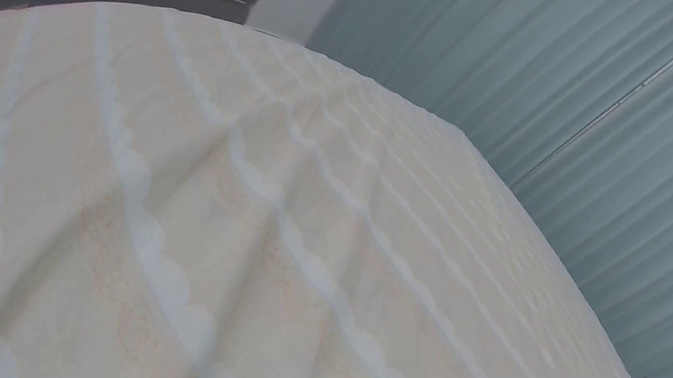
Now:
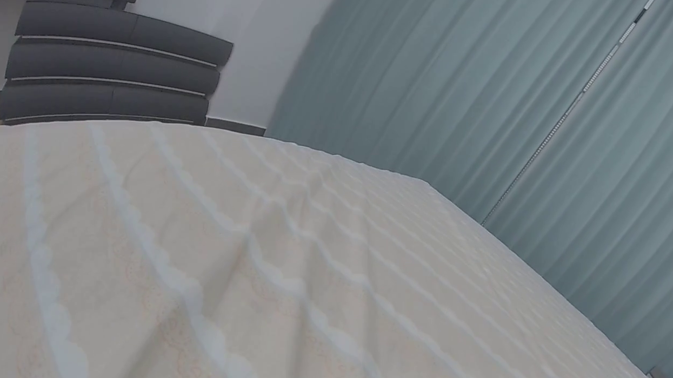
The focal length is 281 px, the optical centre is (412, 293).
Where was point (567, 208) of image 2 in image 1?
[602, 194]
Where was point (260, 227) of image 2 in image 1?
[253, 124]
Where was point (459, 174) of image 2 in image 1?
[498, 131]
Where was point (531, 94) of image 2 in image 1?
[593, 67]
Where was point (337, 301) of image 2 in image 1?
[321, 222]
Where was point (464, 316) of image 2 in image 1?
[470, 274]
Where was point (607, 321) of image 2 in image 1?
[611, 320]
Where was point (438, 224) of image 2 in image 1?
[464, 173]
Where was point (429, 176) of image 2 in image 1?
[467, 126]
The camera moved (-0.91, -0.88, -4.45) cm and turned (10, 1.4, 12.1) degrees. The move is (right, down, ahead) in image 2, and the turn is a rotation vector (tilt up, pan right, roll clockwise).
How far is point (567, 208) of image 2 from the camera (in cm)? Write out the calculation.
In image 1: (602, 194)
Lens distortion: too large to triangulate
Depth by eye: about 123.2 cm
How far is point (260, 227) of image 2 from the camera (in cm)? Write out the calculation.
In image 1: (253, 124)
Lens distortion: too large to triangulate
Depth by eye: about 24.3 cm
